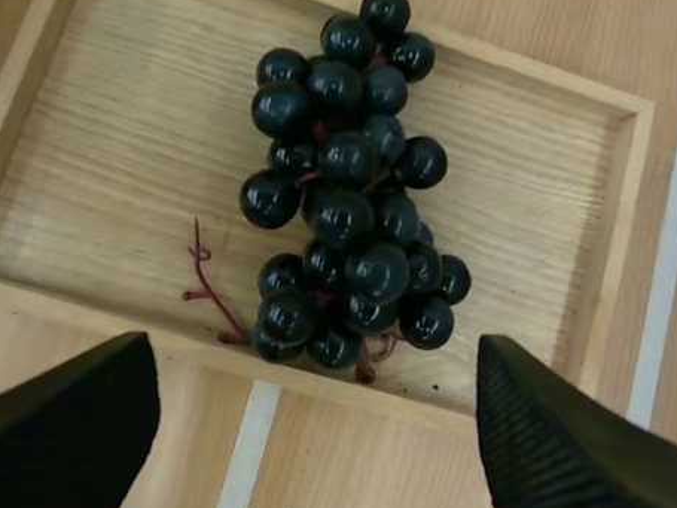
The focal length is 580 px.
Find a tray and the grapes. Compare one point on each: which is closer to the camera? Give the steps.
Tray: at (95, 136), depth ≈ 23.6 cm
Grapes: at (347, 197), depth ≈ 18.6 cm
Compare the depths: 18.6 < 23.6
Closer to the camera: grapes
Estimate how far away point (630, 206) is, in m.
0.250
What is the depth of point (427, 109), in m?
0.258
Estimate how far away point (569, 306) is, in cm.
25.5
